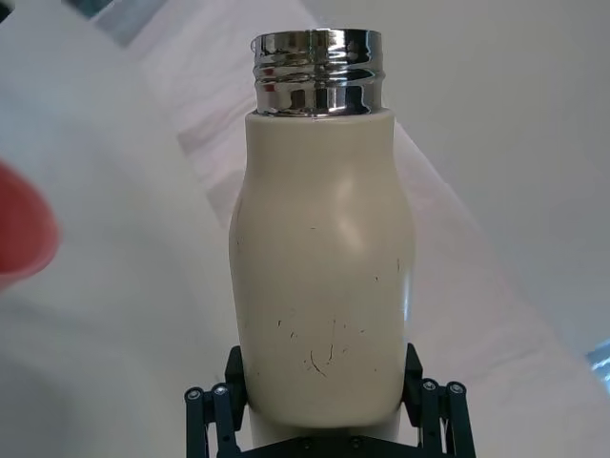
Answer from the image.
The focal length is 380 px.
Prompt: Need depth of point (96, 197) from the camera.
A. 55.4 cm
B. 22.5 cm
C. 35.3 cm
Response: C

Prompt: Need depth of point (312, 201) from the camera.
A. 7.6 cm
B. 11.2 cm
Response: B

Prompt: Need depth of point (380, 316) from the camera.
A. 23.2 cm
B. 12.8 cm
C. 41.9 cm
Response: B

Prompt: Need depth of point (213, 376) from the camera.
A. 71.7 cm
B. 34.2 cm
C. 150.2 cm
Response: B

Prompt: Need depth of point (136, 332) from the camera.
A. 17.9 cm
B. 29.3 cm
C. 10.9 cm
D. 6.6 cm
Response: B

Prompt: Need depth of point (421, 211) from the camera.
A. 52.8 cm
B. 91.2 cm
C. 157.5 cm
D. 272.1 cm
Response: A

